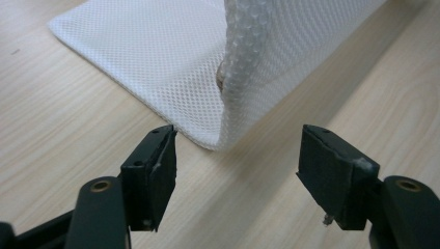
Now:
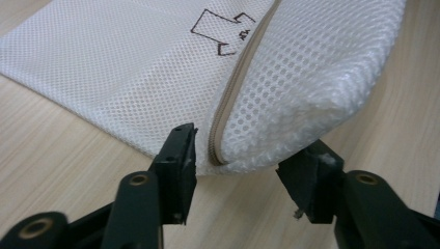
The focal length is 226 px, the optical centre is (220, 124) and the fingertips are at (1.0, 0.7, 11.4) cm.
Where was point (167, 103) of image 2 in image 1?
[218, 97]
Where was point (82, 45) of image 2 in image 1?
[142, 29]
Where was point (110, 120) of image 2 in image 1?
[164, 104]
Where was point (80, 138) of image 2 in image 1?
[132, 115]
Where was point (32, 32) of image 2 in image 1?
[97, 10]
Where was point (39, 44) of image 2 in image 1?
[102, 21]
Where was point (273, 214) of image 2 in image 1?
[316, 213]
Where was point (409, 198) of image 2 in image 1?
out of view
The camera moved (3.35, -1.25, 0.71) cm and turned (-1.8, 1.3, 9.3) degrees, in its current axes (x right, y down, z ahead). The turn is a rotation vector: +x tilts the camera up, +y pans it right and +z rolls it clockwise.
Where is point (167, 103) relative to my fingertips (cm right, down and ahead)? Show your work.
Same point in image 1: (218, 97)
Lens distortion: small
Corrected for the turn = (218, 97) rotated by (1.8, -1.3, -9.3) degrees = (208, 91)
Shift in x = 208 - 167 = 41 px
Pixels from centre = 208 - 220 = -12 px
Depth = (focal length · move right - pixels from centre · move ahead) / shift = (226 · 3.35 - (-12) · 0.71) / 41 = (757.1 - (-8.52)) / 41 = 765.62 / 41 = 18.7 cm
Right of the camera = (x - centre x) · depth / focal length = (167 - 220) · 18.7 / 226 = -4.4 cm
Down from the camera = (y - centre y) · depth / focal length = (103 - 124) · 18.7 / 226 = -1.7 cm
From the fingertips = (right, down, depth) - fingertips = (-4.4, -1.7, 18.7) - (1.0, 0.7, 11.4) = (-5.4, -2.4, 7.3) cm
Between the fingers? no
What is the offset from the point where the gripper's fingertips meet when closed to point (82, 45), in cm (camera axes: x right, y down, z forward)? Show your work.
Same point in image 1: (142, 29)
Lens distortion: small
Corrected for the turn = (142, 29) rotated by (1.8, -1.3, -9.3) degrees = (120, 34)
Shift in x = 120 - 82 = 38 px
Pixels from centre = 120 - 220 = -100 px
Depth = (focal length · move right - pixels from centre · move ahead) / shift = (226 · 3.35 - (-100) · 0.71) / 38 = (757.1 - (-71)) / 38 = 828.1 / 38 = 21.8 cm
Right of the camera ≈ -13.4 cm
Down from the camera ≈ -7.8 cm
From the fingertips = (right, down, depth) - fingertips = (-13.4, -7.8, 21.8) - (1.0, 0.7, 11.4) = (-14.4, -8.5, 10.4) cm
Between the fingers? no
